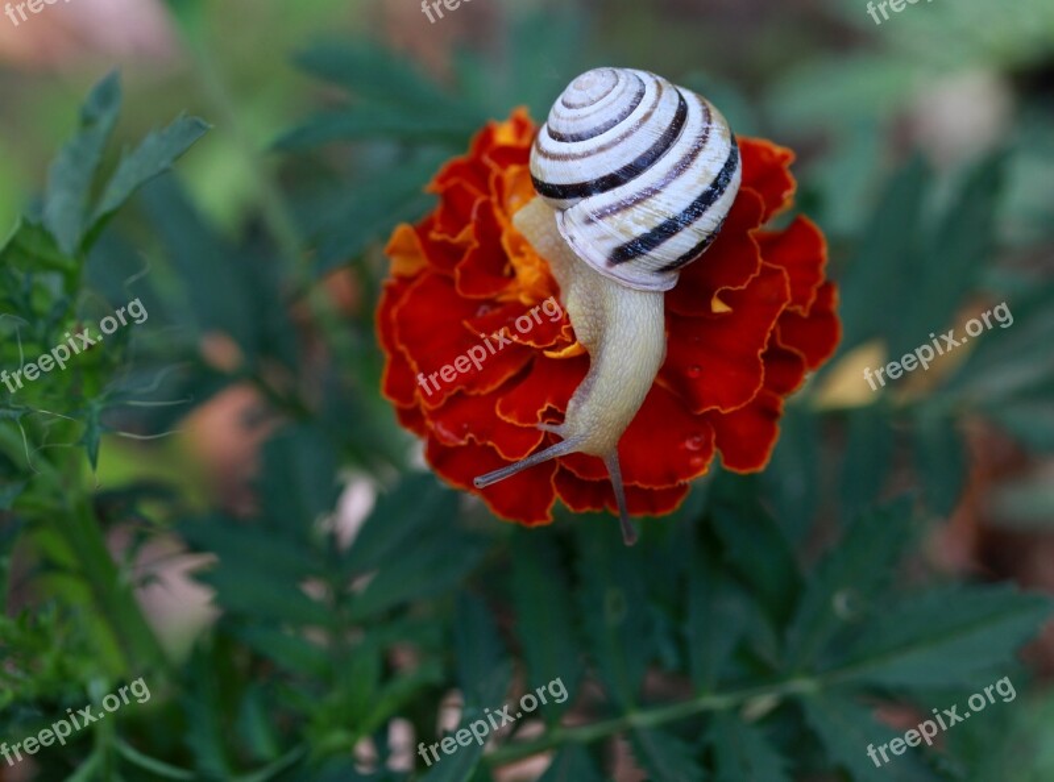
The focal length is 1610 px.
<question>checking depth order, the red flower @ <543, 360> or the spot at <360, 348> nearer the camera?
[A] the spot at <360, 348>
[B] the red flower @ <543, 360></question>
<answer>[B] the red flower @ <543, 360></answer>
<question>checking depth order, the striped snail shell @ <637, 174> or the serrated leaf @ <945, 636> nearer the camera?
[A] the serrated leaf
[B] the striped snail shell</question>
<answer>[B] the striped snail shell</answer>
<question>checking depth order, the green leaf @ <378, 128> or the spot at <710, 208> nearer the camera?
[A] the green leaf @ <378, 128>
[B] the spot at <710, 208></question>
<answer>[B] the spot at <710, 208></answer>
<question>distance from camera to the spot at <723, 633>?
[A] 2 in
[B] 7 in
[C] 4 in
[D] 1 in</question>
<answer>[B] 7 in</answer>
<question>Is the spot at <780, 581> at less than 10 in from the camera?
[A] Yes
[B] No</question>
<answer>[A] Yes</answer>
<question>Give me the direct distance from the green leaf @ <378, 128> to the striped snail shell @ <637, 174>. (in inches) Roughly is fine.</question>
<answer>2 in</answer>
